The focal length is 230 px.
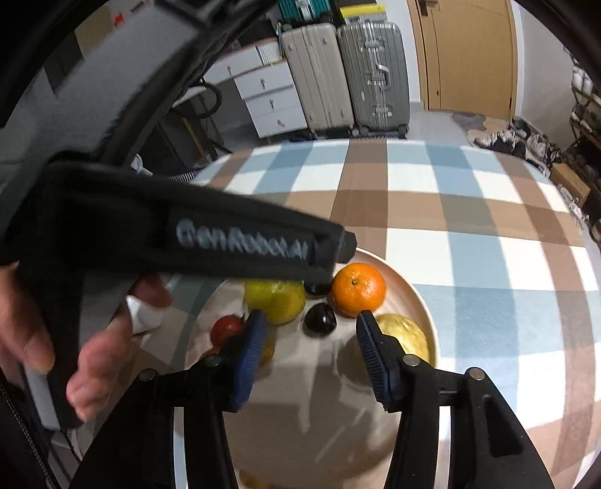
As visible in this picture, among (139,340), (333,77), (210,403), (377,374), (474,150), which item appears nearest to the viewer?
(210,403)

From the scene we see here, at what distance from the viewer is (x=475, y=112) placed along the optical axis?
127.7 centimetres

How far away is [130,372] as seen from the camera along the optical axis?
19.6 cm

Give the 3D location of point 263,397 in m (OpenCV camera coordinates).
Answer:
(-0.038, 0.109, 0.158)

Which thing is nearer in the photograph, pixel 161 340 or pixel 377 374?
pixel 377 374

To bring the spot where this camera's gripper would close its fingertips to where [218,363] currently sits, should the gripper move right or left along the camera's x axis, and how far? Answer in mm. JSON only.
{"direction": "left", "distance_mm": 36}

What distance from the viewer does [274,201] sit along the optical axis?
12.04 inches

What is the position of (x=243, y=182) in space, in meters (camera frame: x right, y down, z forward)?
(-0.114, -0.131, 0.361)

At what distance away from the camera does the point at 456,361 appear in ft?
0.459

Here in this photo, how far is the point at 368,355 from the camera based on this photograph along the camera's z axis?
9.4 centimetres

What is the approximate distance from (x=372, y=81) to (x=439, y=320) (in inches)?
52.54

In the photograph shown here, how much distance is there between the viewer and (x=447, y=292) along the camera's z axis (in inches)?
6.89

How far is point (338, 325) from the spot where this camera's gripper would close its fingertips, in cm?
5.7

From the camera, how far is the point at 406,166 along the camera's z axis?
28.9 cm

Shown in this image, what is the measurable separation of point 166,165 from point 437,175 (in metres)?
2.009

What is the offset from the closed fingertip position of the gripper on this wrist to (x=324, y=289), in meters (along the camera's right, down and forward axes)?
(0.010, -0.014, 0.055)

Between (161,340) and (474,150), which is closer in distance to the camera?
(161,340)

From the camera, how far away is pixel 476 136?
1.075 m

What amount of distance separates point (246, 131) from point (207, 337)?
2.043 meters

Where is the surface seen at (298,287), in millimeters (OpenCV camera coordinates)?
(-10, 20, 174)

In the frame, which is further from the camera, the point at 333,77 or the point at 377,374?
the point at 333,77

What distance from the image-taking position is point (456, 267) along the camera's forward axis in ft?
0.608

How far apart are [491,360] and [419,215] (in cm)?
16.7

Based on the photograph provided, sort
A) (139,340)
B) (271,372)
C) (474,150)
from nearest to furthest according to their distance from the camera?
(271,372) < (139,340) < (474,150)

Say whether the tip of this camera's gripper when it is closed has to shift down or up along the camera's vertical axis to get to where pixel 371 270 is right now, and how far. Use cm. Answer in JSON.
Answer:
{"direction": "up", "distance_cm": 2.9}

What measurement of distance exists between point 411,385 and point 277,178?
0.333m

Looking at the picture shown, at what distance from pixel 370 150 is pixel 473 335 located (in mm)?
303
